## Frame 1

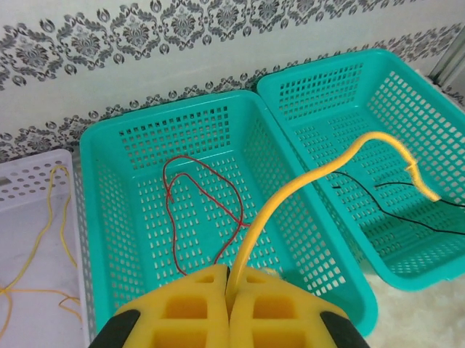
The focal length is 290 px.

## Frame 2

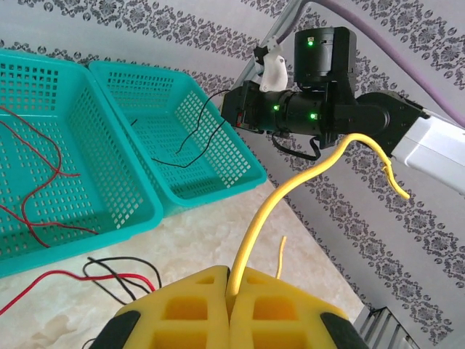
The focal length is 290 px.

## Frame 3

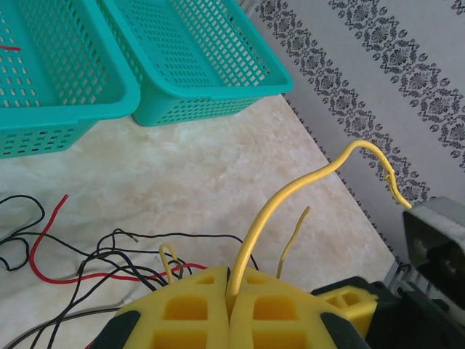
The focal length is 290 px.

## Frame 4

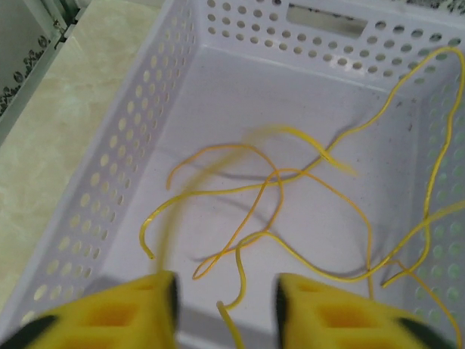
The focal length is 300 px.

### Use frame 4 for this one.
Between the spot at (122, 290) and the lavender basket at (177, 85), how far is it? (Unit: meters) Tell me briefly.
Close to 0.245 metres.

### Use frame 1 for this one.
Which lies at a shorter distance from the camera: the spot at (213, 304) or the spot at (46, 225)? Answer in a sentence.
The spot at (213, 304) is in front.

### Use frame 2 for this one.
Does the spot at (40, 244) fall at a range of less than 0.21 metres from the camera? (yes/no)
No.

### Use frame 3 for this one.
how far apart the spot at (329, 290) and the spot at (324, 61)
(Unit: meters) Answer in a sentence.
It comes to 0.584 metres.

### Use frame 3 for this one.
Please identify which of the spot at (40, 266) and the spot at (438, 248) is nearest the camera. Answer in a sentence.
The spot at (438, 248) is nearer.

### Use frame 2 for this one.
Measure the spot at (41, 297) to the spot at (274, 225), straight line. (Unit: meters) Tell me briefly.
Straight line: 0.486 metres.

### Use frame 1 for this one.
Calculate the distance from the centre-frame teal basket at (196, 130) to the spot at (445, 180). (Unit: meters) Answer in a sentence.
It comes to 0.400 metres.

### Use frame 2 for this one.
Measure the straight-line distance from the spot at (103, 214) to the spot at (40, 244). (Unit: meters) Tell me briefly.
Best guess: 0.096 metres.

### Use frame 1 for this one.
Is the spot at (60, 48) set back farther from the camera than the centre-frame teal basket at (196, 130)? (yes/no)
No.

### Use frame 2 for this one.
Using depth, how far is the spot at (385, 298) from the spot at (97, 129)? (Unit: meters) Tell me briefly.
Just about 0.765 metres.

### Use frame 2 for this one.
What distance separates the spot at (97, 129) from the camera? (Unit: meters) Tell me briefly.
Roughly 0.479 metres.

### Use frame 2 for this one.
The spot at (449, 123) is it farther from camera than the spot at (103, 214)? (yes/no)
No.

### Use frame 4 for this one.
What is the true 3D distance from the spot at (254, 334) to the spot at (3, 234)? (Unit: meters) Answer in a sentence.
That's roughly 0.224 metres.

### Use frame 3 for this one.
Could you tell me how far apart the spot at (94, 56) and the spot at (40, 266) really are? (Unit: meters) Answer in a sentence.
I'd say 0.191 metres.

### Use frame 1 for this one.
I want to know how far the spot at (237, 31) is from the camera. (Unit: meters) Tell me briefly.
0.395 metres or so.

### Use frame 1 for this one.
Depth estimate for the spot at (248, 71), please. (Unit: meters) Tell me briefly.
0.458 metres.

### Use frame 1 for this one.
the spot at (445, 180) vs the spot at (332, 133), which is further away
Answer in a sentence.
The spot at (332, 133) is deeper.

